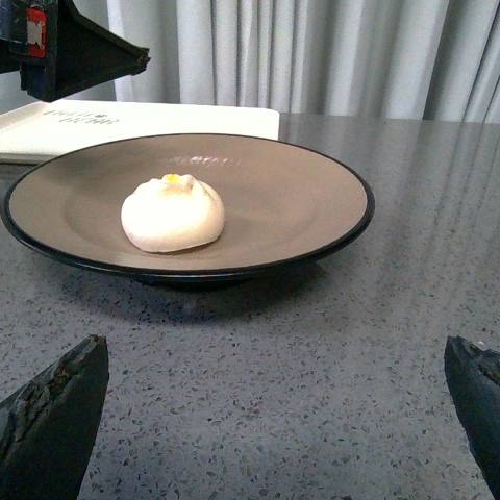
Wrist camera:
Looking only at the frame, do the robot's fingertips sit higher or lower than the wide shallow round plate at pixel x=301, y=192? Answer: In the frame, the robot's fingertips appear lower than the wide shallow round plate at pixel x=301, y=192.
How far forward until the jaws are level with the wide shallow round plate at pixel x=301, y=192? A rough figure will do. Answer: 20 cm in the pointing direction.
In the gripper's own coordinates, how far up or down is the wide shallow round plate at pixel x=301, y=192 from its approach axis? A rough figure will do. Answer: You'd move 4 cm down.
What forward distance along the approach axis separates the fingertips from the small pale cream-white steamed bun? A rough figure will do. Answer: The small pale cream-white steamed bun: 12 cm.
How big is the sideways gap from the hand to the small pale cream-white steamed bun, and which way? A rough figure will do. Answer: That's 4 cm to the left.
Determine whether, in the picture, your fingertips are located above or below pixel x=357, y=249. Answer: The fingertips appear below pixel x=357, y=249 in the picture.
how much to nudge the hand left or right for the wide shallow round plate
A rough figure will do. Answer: Probably 4 cm to the right.
